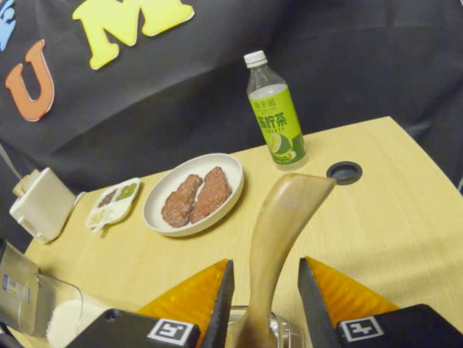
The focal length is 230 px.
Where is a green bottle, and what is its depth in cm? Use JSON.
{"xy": [268, 88], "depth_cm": 30.8}
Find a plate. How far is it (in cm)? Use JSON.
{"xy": [197, 167], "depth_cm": 46.6}
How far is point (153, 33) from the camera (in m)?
0.456
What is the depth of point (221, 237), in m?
0.311
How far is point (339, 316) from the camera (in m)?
0.077
